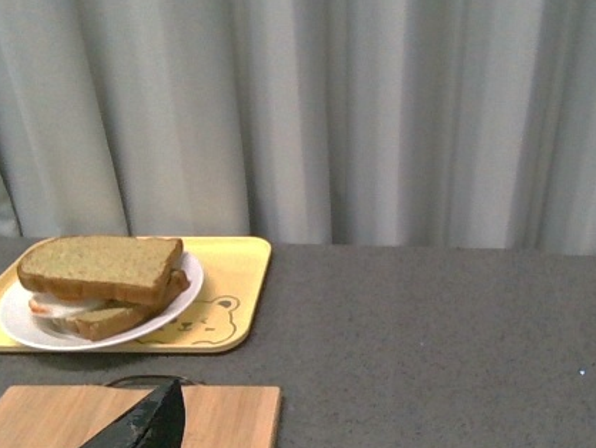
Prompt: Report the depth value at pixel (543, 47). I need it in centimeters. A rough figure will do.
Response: About 62 centimeters.

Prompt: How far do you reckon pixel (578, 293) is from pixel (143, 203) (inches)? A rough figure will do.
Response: The distance is about 22 inches.

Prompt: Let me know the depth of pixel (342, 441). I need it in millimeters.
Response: Estimated at 442 millimeters.

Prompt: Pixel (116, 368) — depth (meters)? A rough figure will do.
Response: Estimated at 0.55 meters.

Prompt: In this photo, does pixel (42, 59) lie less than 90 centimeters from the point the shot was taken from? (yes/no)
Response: Yes.

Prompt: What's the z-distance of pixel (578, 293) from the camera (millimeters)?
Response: Roughly 613 millimeters from the viewpoint.

